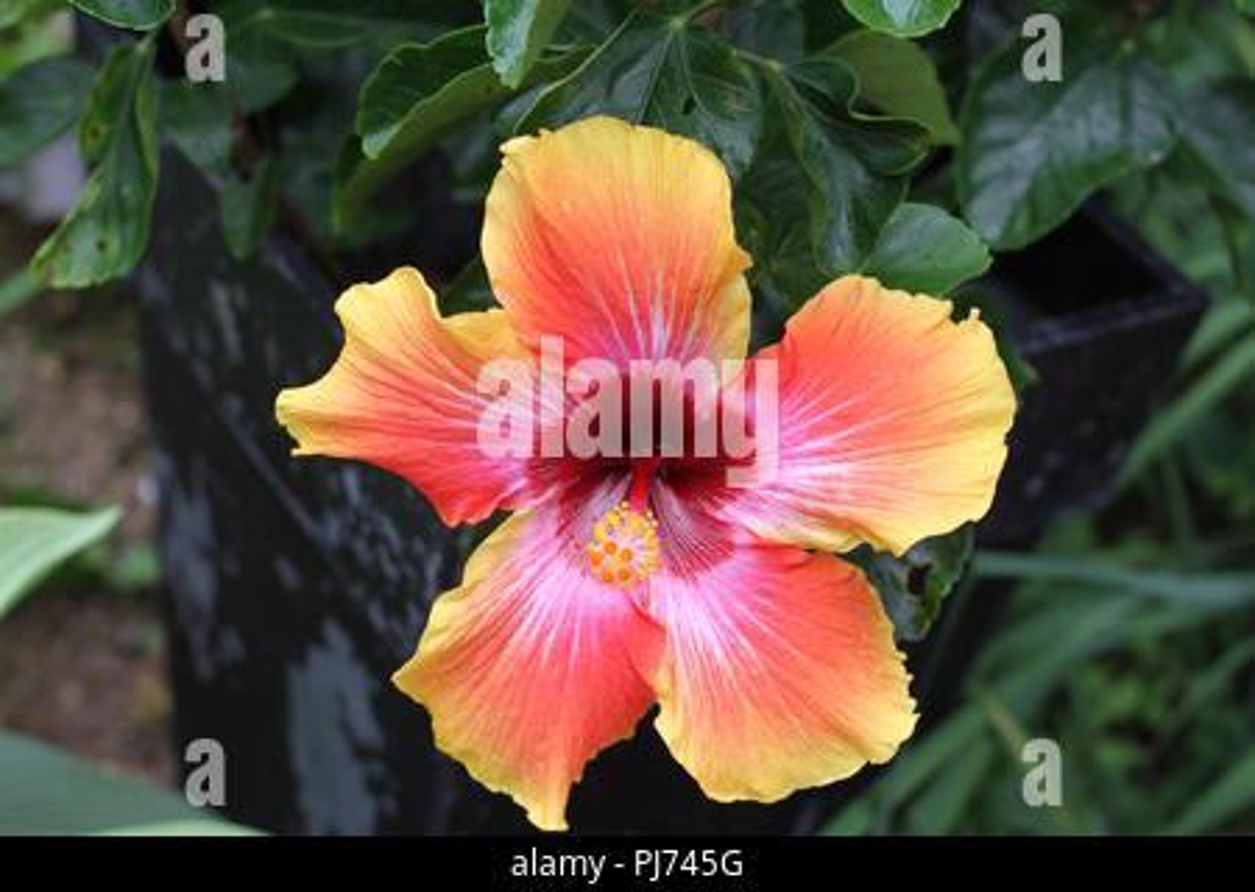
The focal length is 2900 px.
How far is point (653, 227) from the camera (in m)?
0.53
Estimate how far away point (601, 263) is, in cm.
53.8
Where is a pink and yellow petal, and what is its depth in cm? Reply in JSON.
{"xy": [531, 667], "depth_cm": 55.2}
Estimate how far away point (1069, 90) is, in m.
0.67
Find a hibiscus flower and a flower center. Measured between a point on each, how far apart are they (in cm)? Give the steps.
Hibiscus flower: at (673, 519), depth ≈ 57.3 cm
Flower center: at (626, 536), depth ≈ 56.2 cm
Difference across the image ≈ 1.0 cm
Depth difference = 57.3 - 56.2 = 1.1 cm
Total distance = √(difference across the image² + depth difference²) = √(1.0² + 1.1²) = 1.5 cm
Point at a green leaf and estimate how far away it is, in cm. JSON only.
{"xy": [110, 179], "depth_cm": 63.6}
